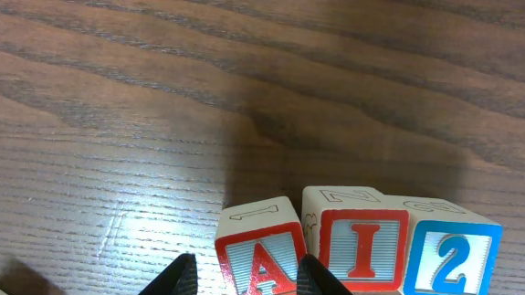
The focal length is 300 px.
Prompt: From this camera angle, which side of the block at (261, 250) should you search to find the cube at (454, 240): left or right?
Response: Right.

Prompt: Is the right half of the image free of the cube at (454, 240)?
Response: No.

